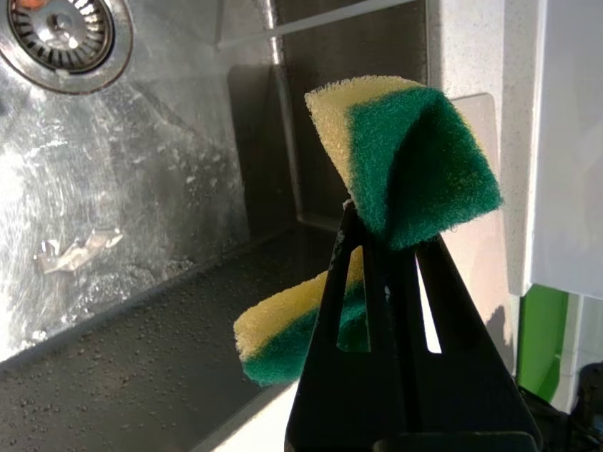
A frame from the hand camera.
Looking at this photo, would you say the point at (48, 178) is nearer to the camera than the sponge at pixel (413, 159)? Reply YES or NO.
NO
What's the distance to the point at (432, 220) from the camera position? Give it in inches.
3.9 inches
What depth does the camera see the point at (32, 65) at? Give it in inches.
16.1 inches
